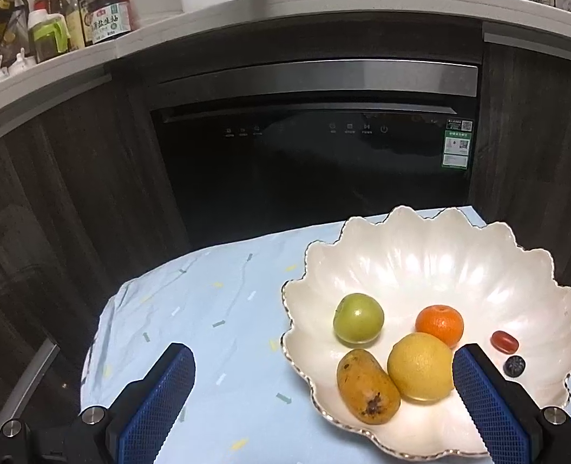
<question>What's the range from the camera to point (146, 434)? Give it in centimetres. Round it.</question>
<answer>7 cm</answer>
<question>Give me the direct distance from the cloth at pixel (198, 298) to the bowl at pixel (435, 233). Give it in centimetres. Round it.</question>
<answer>29 cm</answer>
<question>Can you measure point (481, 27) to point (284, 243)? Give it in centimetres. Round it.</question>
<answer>43 cm</answer>
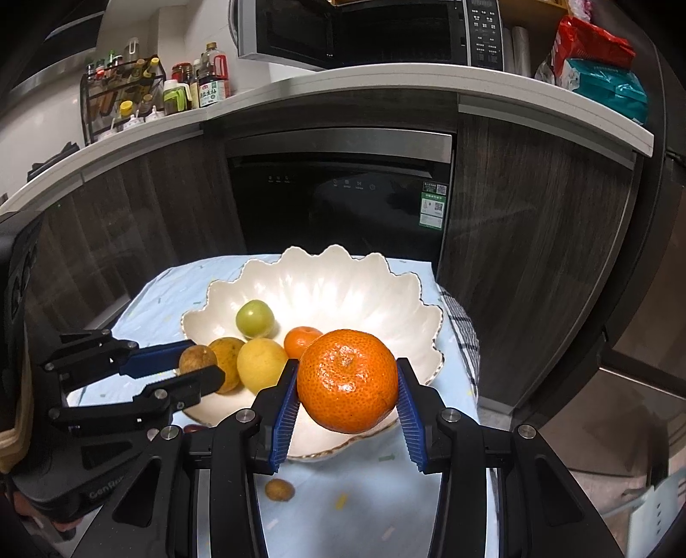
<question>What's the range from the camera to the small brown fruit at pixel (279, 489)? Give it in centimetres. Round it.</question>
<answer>17 cm</answer>
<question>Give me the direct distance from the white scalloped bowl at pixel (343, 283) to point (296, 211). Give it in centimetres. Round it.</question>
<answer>33 cm</answer>
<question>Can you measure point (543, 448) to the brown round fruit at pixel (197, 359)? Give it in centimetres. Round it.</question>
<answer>17 cm</answer>
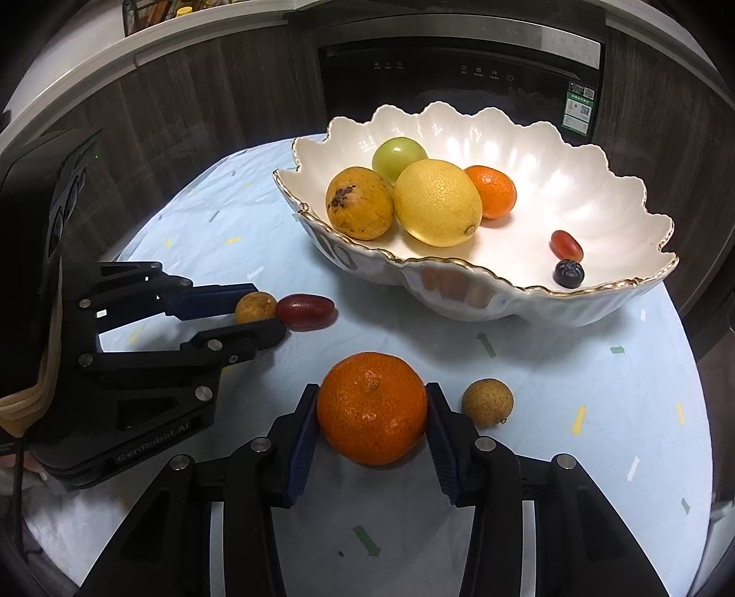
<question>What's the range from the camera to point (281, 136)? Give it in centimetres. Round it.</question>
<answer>57 cm</answer>
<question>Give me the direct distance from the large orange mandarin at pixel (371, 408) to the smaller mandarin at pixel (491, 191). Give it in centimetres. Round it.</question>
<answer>16 cm</answer>
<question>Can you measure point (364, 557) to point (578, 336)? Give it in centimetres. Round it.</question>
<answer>16 cm</answer>
